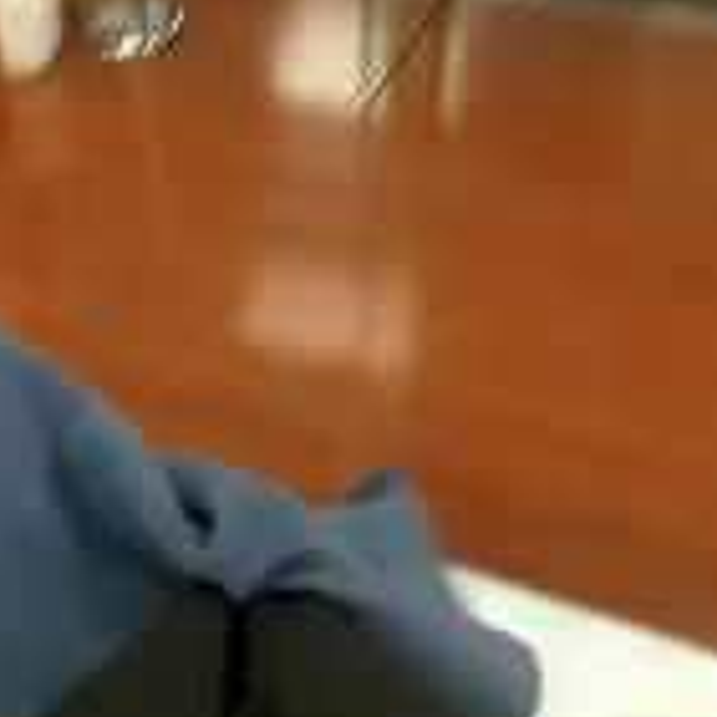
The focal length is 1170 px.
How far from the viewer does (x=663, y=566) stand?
62.1 centimetres

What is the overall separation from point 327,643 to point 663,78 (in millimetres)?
872

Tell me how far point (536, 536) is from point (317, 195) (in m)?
0.341

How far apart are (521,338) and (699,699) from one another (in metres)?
0.284

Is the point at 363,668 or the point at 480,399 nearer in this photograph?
the point at 363,668

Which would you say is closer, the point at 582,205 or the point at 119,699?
the point at 119,699

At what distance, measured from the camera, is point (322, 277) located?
2.647 feet

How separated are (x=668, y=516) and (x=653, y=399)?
90 millimetres

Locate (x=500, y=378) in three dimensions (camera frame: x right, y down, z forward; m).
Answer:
(0.087, 0.013, 0.730)

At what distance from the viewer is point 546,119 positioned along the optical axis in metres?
0.924

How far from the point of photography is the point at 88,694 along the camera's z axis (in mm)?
136

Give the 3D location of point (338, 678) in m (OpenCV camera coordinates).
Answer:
(-0.003, 0.040, 0.144)

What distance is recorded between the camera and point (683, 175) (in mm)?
869

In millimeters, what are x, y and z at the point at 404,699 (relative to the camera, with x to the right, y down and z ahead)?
(5, 40, 139)

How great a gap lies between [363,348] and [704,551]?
0.241 meters

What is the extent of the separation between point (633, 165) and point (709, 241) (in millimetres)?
96

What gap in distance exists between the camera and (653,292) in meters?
0.783

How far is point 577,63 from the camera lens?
973 millimetres

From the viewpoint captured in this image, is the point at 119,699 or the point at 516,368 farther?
the point at 516,368

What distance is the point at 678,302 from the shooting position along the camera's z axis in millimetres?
774

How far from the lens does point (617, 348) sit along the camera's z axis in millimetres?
746
